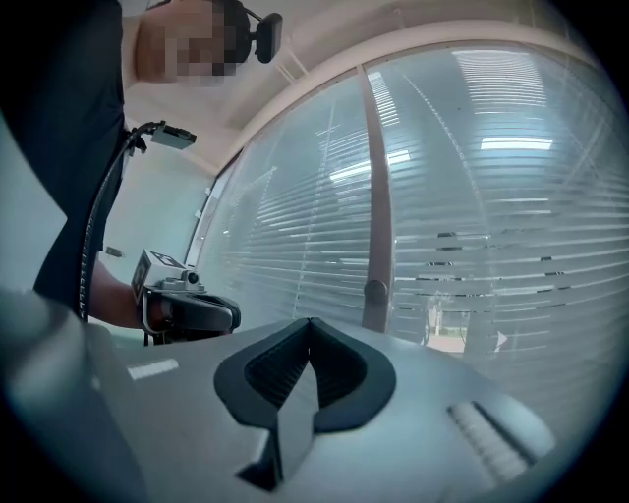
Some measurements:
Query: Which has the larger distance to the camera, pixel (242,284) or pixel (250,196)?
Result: My answer is pixel (250,196).
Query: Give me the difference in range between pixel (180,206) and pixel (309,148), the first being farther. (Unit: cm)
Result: Pixel (180,206) is 87.7 cm farther back.
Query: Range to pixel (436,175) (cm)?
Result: It's about 19.9 cm away.
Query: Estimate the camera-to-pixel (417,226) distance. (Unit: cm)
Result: Somewhere near 20.3 cm.
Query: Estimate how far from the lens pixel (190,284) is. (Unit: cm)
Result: The camera is 17.9 cm from pixel (190,284).
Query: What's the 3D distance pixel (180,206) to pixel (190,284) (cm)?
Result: Around 190.4 cm, point to point.
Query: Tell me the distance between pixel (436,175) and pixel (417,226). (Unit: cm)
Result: About 10.8 cm, straight-line.
